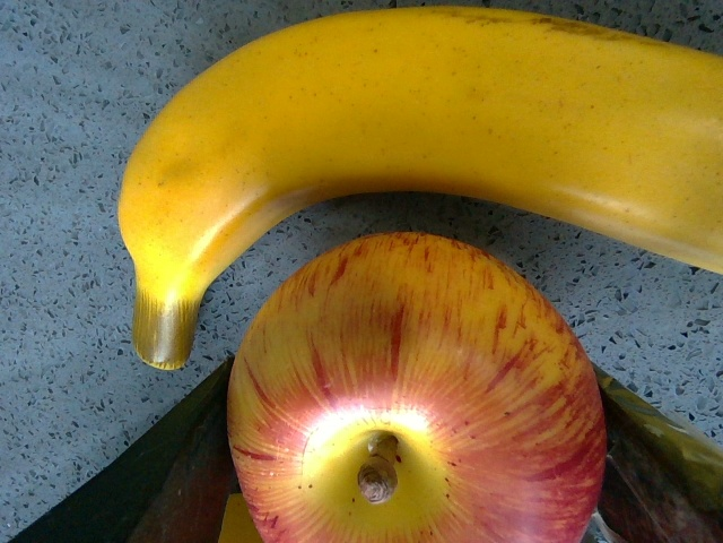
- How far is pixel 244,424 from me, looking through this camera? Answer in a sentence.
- It's 3.0 inches away.
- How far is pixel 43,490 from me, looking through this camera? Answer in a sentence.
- It's 7.1 inches away.
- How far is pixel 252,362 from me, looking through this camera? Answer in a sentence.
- It's 3.0 inches away.
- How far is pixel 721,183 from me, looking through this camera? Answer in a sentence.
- It's 3.3 inches away.
